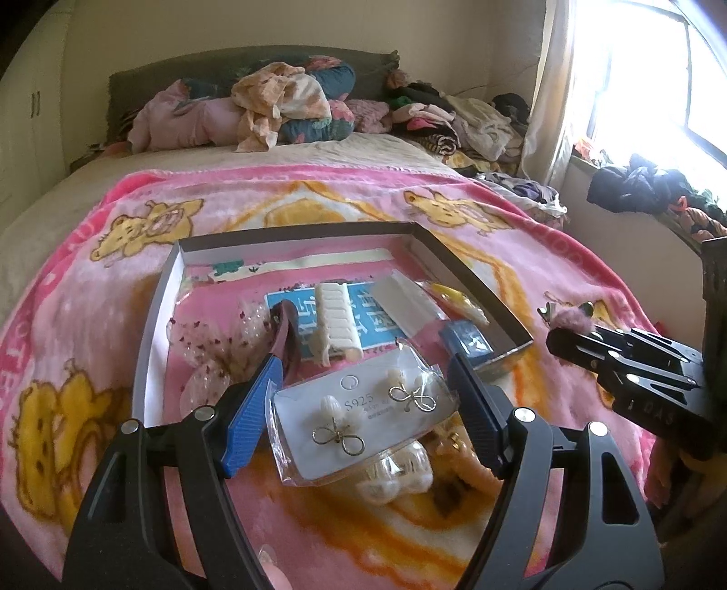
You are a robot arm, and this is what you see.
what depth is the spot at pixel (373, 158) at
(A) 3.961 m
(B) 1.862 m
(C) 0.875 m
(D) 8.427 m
C
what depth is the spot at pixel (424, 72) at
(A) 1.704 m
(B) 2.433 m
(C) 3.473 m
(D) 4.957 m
A
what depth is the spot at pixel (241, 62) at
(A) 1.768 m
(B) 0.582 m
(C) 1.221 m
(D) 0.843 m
C
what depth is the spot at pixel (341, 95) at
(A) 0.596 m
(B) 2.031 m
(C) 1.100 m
C
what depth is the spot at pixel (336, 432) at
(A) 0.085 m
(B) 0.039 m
A
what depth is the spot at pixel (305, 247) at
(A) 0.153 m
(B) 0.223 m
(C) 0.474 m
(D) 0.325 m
D
